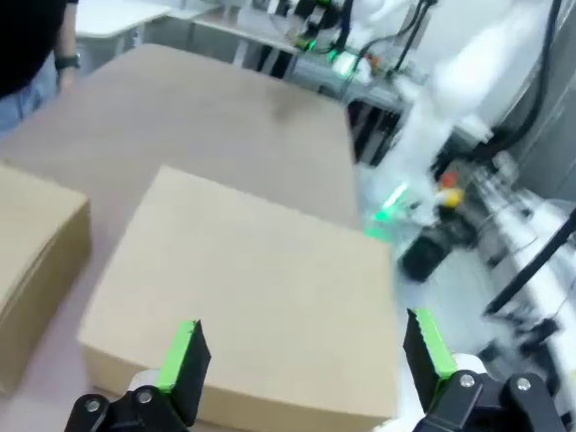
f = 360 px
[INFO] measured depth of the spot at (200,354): 12.6cm.
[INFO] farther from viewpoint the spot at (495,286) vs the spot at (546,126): The spot at (546,126).
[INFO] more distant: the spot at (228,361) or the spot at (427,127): The spot at (427,127).
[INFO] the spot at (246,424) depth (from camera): 25.7cm.
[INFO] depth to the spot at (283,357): 24.8cm.
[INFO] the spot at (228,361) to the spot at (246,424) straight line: 7.4cm.
